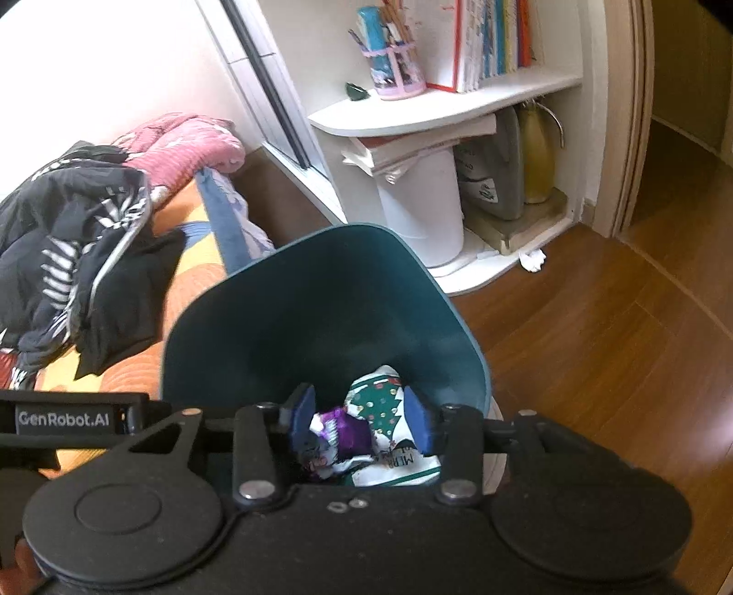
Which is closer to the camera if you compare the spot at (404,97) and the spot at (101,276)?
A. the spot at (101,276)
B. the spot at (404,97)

A. the spot at (101,276)

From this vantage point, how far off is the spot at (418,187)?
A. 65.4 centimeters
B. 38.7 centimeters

A. 65.4 centimeters

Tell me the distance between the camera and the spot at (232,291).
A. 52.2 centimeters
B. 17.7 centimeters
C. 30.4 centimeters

C. 30.4 centimeters

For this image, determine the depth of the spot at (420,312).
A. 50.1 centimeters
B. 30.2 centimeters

B. 30.2 centimeters

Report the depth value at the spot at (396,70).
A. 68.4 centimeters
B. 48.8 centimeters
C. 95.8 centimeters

B. 48.8 centimeters

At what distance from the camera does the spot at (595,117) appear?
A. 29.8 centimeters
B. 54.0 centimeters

B. 54.0 centimeters

